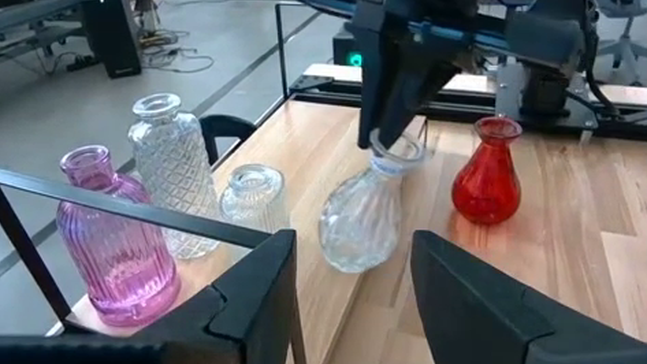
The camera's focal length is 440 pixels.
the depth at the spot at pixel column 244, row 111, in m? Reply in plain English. Measured from the camera, the spot at pixel column 244, row 111 is 2.700m away.
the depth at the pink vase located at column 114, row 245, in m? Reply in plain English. Measured from the camera, the pink vase located at column 114, row 245 is 0.294m away.
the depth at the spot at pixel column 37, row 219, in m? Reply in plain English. Measured from the camera, the spot at pixel column 37, row 219 is 1.909m away.
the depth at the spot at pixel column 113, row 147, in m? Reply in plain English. Measured from the camera, the spot at pixel column 113, row 147 is 2.417m away.
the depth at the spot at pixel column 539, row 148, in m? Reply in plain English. Measured from the camera, the spot at pixel column 539, row 148 is 0.576m away.
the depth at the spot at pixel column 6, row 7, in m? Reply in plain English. Measured from the camera, the spot at pixel column 6, row 7 is 3.121m away.
